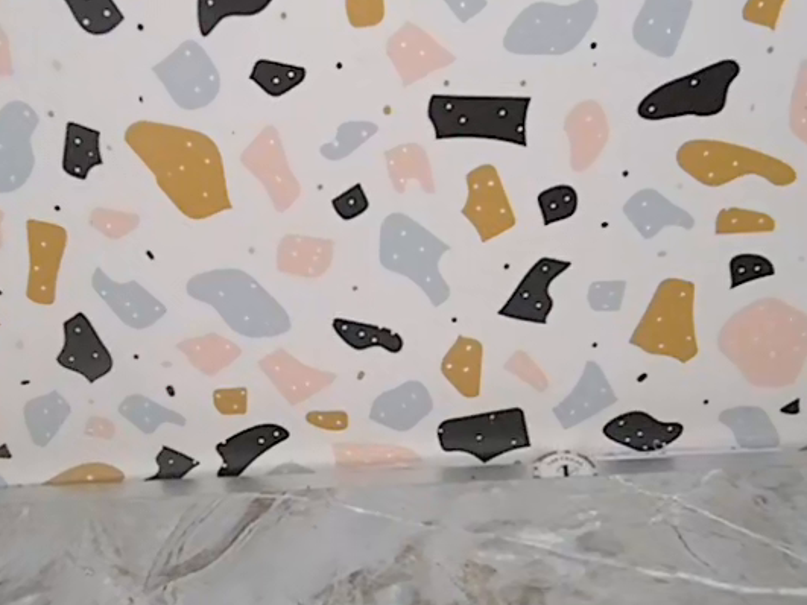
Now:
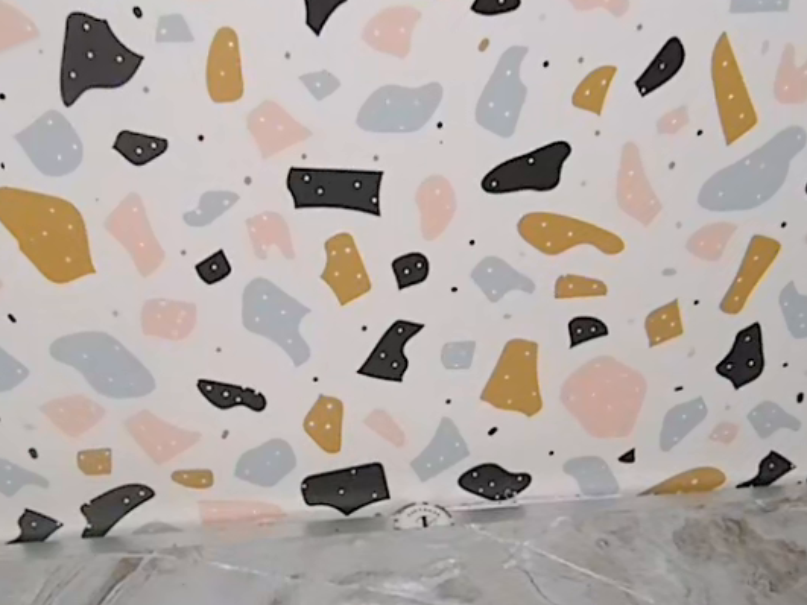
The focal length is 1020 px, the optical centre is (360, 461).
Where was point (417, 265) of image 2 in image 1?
[564, 198]
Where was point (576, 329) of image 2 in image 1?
[738, 267]
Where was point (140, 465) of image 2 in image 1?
[275, 406]
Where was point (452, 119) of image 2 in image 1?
[607, 38]
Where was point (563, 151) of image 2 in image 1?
[730, 71]
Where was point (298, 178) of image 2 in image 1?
[440, 106]
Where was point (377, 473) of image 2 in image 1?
[517, 419]
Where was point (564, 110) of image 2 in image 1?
[733, 24]
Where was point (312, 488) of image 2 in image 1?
[449, 433]
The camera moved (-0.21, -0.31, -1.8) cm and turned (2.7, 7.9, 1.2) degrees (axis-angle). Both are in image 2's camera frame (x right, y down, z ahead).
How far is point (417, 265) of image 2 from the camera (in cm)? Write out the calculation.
Same point in image 1: (564, 198)
Lens distortion: small, but non-square pixels can throw off triangulation
Estimated depth ~ 59.5 cm
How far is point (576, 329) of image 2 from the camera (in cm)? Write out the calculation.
Same point in image 1: (738, 267)
Lens distortion: small, but non-square pixels can throw off triangulation
Estimated depth ~ 63.4 cm
